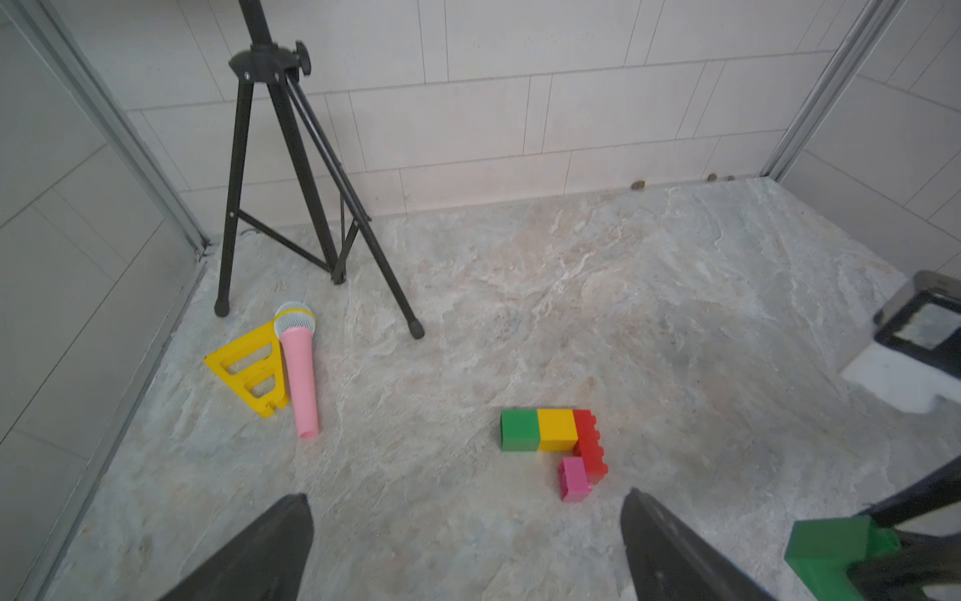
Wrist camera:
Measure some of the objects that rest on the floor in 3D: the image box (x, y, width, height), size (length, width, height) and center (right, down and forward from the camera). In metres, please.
1. pink block: [558, 457, 35, 45]; [0.030, 0.025, 0.028]; [0.090, 0.165, 0.321] m
2. yellow block: [538, 409, 40, 43]; [0.037, 0.031, 0.028]; [0.079, 0.132, 0.352] m
3. pink microphone: [274, 302, 45, 137]; [0.162, 0.044, 0.046]; [-0.213, 0.074, 0.395] m

